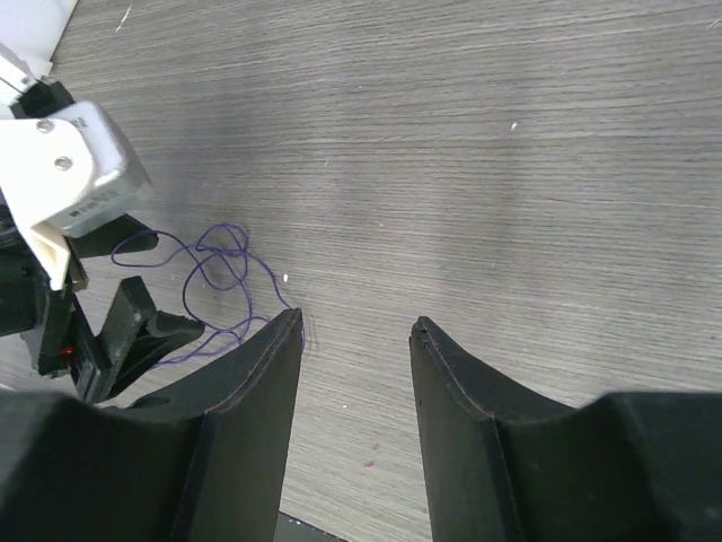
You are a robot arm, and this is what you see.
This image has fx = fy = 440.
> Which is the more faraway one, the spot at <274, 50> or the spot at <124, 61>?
The spot at <124, 61>.
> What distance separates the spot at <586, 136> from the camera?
0.211 m.
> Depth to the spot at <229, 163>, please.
0.313 m.
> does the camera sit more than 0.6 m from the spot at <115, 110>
No.
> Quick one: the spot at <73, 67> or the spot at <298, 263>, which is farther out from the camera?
The spot at <73, 67>.
